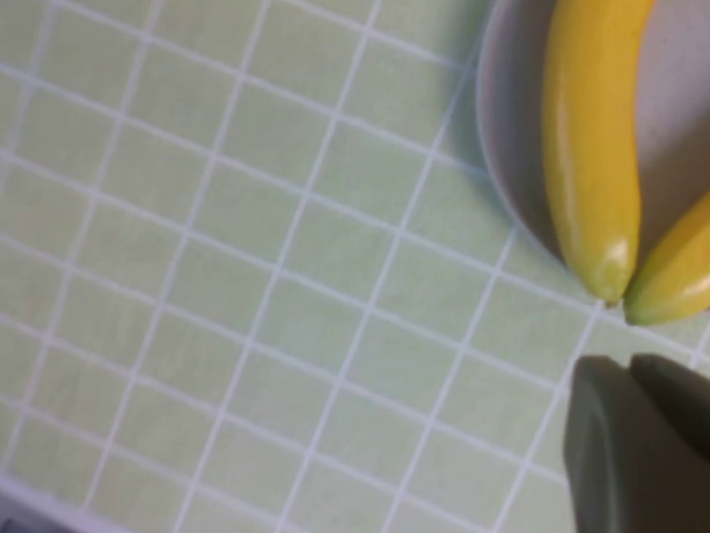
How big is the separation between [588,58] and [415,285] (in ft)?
0.411

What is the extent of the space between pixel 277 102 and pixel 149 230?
9.0 cm

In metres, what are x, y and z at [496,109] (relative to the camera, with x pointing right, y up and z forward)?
(0.063, 0.070, 0.316)

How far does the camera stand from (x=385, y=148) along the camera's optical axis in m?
0.337

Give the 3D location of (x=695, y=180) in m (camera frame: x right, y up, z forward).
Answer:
(0.149, 0.038, 0.312)

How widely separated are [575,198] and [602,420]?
20.0 cm

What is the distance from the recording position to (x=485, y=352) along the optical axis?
33.4 centimetres

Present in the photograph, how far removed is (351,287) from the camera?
0.342m

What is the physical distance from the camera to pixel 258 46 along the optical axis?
0.343 meters

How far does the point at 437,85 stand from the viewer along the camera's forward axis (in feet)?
1.088

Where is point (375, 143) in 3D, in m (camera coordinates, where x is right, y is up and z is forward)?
(0.010, 0.059, 0.338)

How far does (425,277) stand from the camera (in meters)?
0.337

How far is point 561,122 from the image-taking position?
282 mm

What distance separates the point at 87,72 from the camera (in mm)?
355

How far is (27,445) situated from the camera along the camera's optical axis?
1.197 feet

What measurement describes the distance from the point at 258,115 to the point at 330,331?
4.38 inches

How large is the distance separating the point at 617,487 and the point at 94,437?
0.333 meters

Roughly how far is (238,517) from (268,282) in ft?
0.390
